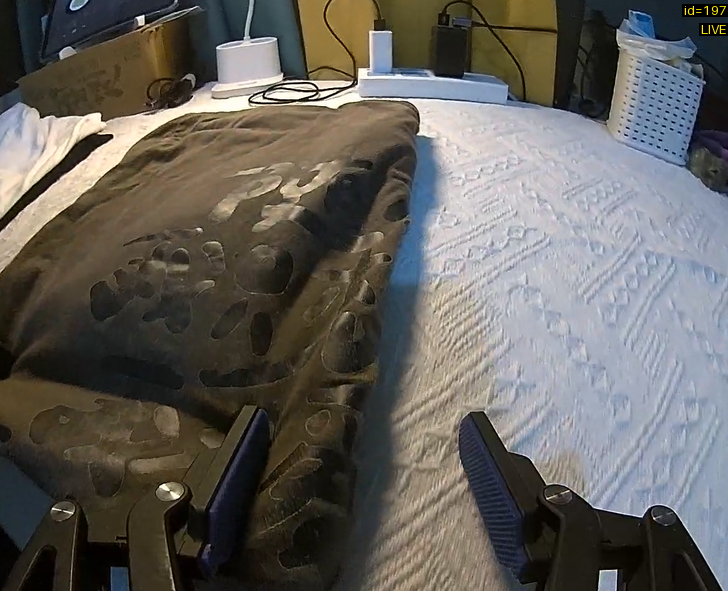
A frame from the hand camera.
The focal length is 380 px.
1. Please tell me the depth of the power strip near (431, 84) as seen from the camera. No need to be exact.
41 cm, roughly.
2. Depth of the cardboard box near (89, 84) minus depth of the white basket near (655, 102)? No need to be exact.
The cardboard box near (89, 84) is 11 cm farther back.
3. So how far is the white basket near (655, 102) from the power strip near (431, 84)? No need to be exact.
They're about 27 cm apart.
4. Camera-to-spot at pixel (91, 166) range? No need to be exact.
The depth is 32 cm.
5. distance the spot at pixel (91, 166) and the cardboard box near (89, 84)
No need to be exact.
I get 22 cm.
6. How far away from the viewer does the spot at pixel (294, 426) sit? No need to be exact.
Looks like 11 cm.
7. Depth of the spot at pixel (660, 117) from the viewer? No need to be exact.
The camera is 29 cm from the spot at pixel (660, 117).
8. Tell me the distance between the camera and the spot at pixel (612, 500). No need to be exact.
The camera is 10 cm from the spot at pixel (612, 500).
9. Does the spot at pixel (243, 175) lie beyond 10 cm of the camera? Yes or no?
Yes
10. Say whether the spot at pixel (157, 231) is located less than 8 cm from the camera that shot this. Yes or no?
No
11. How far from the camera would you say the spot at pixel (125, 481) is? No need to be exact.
Looks like 9 cm.
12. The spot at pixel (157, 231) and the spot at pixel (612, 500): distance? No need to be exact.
Somewhere around 22 cm.
